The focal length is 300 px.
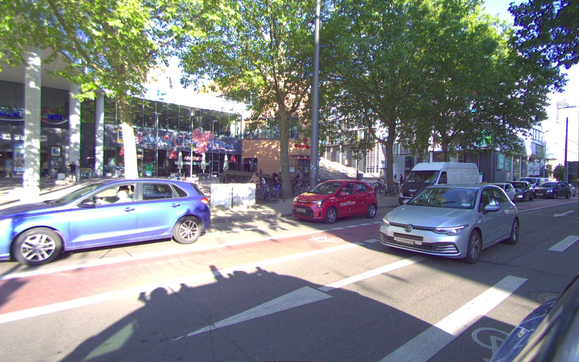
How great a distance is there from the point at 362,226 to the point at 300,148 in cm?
3666

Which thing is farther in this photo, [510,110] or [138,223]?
[510,110]

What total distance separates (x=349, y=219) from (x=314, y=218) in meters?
1.59

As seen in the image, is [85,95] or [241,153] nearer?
[85,95]

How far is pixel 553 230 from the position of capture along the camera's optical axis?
29.6ft

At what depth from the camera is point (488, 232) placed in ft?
19.5

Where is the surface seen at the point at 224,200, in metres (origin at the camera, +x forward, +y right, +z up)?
(12.18, -2.49, -0.88)

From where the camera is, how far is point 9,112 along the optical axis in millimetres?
30420

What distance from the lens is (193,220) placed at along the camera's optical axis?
6895mm

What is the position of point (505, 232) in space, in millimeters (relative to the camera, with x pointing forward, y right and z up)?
(6545, 4813, -1157)

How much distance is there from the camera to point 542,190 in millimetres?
28379

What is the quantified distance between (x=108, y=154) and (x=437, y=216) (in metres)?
38.4

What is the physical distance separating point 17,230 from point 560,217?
17493 millimetres

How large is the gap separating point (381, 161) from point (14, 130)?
6531 centimetres

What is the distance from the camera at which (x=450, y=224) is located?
5.36 m

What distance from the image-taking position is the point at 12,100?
3472 cm

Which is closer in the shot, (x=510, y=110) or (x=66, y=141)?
(x=510, y=110)

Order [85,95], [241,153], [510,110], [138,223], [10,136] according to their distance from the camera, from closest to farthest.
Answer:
[138,223] → [85,95] → [510,110] → [10,136] → [241,153]

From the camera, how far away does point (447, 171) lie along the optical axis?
15.6m

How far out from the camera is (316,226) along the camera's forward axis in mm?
9528

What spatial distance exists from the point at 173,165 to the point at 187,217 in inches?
1407

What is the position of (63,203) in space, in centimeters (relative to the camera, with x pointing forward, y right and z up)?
(550, -408, -47)

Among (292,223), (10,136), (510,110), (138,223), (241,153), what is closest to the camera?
(138,223)
